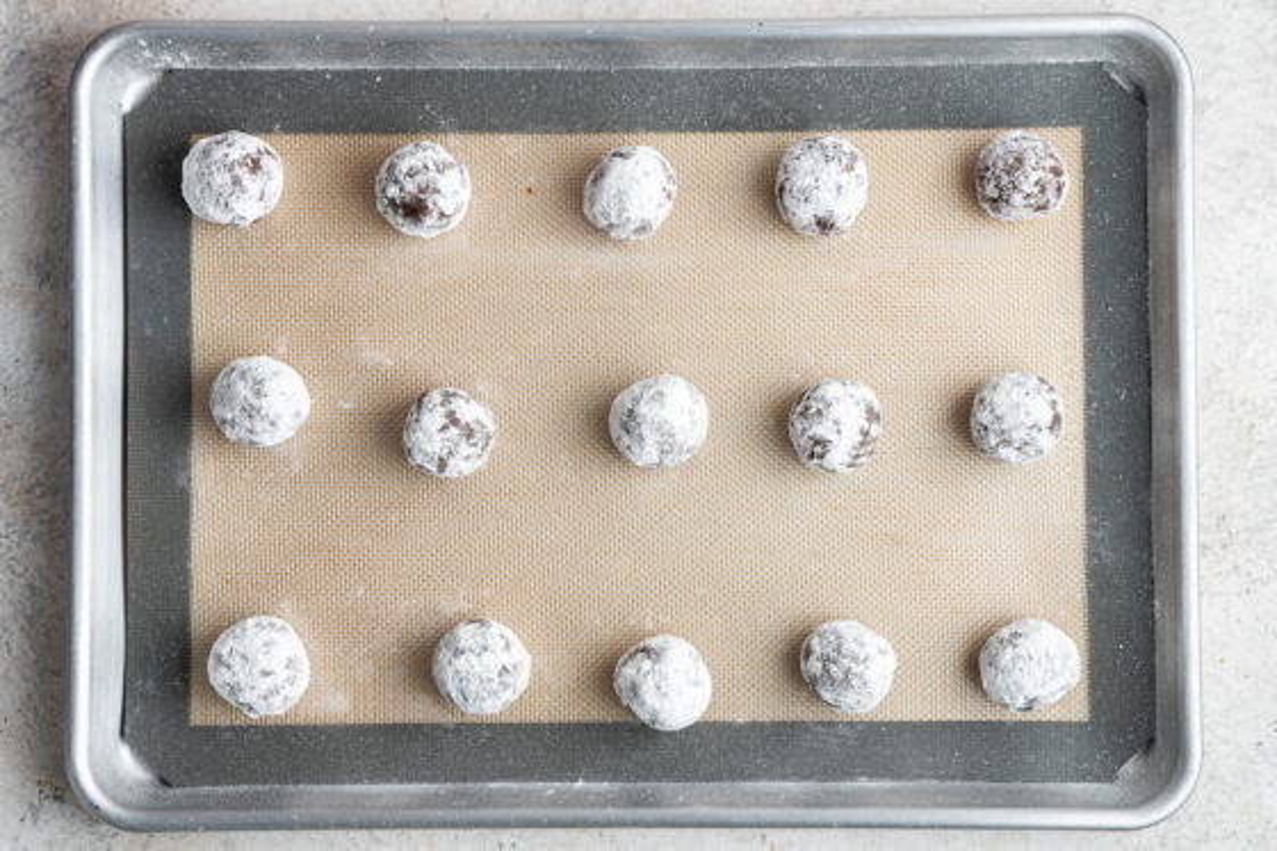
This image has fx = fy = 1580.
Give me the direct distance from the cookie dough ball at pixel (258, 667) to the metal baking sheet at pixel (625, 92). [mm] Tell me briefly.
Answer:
Roughly 274 mm.
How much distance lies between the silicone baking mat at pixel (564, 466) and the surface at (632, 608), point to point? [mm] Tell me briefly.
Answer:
The distance is about 64 mm.
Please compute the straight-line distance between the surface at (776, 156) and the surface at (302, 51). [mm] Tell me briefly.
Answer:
Around 197 mm.
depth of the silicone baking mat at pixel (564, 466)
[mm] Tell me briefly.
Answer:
It's about 648 mm away.
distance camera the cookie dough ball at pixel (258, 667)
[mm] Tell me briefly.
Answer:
Its depth is about 624 mm.
